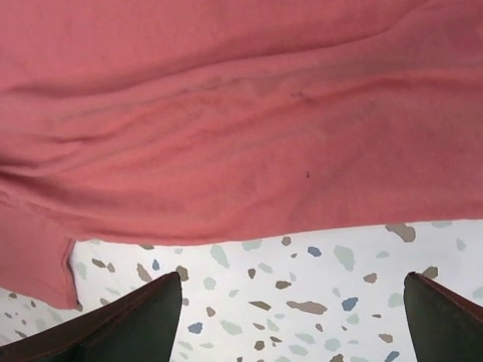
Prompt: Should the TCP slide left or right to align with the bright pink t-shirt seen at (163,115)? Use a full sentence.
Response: In the photo, the bright pink t-shirt is found to the left of the gripper.

